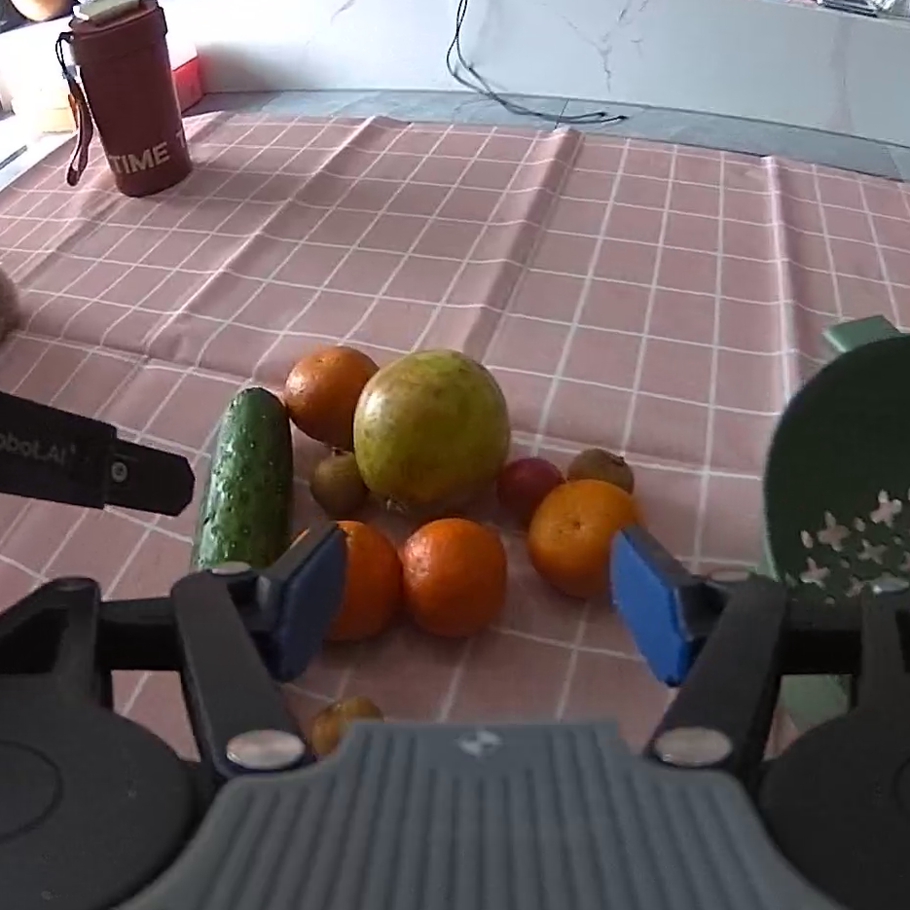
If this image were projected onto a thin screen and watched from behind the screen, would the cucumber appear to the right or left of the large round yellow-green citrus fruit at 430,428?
Right
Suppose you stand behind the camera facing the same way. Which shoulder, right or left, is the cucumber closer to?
Left
